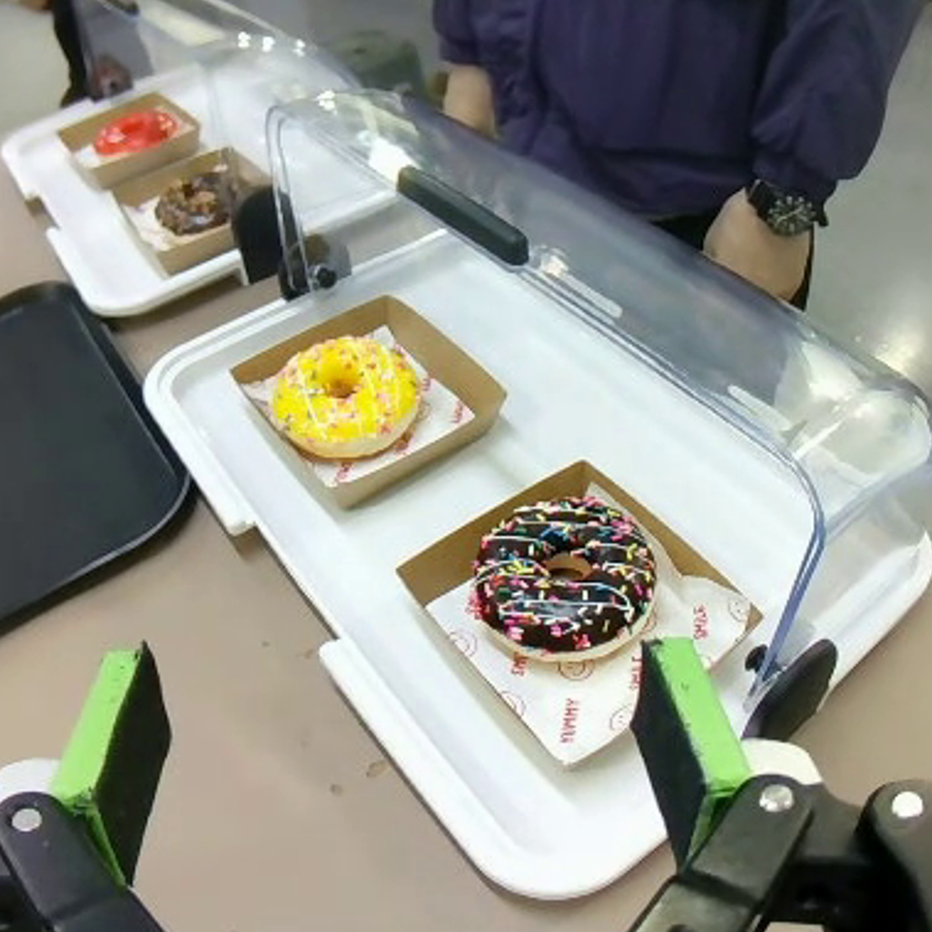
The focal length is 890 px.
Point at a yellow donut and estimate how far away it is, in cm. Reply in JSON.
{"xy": [347, 394], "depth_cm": 56.0}
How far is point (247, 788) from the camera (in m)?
0.396
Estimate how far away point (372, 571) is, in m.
0.487
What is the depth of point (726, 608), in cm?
42.0
